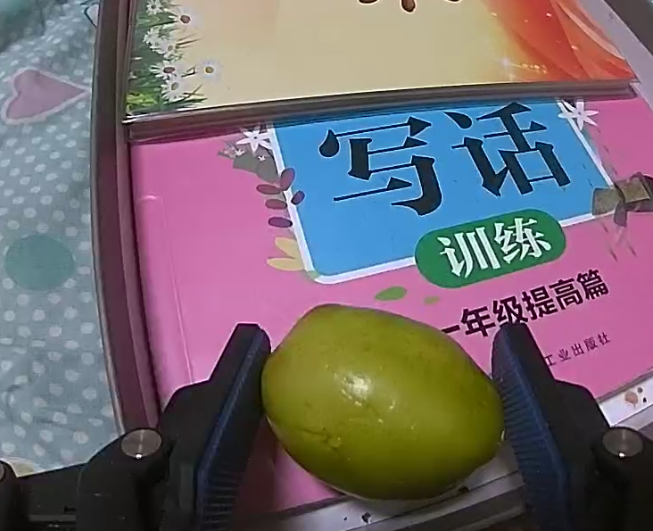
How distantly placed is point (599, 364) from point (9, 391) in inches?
6.45

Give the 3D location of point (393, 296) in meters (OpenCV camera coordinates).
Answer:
(0.019, 0.009, 0.153)

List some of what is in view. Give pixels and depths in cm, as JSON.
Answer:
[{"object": "shallow grey-rimmed cardboard tray", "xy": [105, 125], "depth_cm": 14.6}, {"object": "blue title panel", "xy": [452, 184], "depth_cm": 17.3}, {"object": "cream-and-orange booklet", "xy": [373, 9], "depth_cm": 20.1}, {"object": "smooth oval green fruit", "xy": [382, 402], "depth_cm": 9.7}]

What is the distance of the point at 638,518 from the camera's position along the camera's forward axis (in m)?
0.058

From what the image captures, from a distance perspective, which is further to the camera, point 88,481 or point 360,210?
point 360,210

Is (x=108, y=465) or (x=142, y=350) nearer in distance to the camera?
(x=108, y=465)

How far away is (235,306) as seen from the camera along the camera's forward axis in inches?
5.84

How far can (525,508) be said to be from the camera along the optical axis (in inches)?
4.06

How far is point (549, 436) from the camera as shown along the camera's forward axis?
79 mm

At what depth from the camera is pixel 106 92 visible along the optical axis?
15.3 cm

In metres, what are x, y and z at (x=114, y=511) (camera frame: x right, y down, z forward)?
(-0.029, 0.034, 0.066)

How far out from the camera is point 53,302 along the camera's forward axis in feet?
0.461

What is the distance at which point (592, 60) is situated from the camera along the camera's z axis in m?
0.200

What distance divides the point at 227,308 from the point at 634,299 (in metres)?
0.126

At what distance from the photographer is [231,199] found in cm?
16.4

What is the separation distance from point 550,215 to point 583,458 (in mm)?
114

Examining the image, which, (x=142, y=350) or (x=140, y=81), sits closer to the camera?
(x=142, y=350)
